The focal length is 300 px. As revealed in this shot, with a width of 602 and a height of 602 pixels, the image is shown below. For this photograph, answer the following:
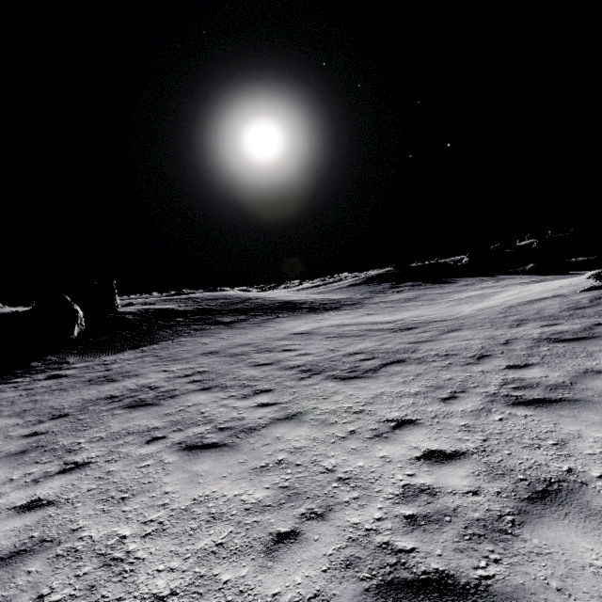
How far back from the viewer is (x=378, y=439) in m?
4.71

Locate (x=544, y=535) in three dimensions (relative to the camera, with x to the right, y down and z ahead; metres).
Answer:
(2.14, 2.06, 2.65)

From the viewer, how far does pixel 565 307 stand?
1105 centimetres

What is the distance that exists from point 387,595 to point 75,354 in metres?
20.1

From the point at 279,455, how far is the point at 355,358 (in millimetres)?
5904

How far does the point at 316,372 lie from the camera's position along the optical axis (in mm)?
9328

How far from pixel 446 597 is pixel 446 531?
0.65 metres

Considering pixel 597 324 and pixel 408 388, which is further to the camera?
pixel 597 324

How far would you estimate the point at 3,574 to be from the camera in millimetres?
3146

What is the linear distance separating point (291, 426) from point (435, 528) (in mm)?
3168

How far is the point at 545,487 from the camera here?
3189 millimetres

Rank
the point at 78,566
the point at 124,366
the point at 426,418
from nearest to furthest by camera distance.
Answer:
the point at 78,566
the point at 426,418
the point at 124,366

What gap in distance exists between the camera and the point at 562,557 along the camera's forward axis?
243 cm

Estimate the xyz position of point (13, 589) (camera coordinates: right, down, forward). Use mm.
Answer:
(-2803, 2812, 2936)

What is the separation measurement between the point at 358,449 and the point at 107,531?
10.9ft

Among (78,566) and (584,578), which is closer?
(584,578)

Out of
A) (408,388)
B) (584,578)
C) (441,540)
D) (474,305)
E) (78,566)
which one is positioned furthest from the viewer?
(474,305)

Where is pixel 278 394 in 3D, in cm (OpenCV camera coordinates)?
(-57, 240, 773)

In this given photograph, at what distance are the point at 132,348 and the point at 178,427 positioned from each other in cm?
1331

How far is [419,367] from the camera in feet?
26.3

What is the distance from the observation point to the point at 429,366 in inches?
313

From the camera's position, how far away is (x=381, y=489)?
356 cm

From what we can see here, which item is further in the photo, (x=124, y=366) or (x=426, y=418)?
(x=124, y=366)
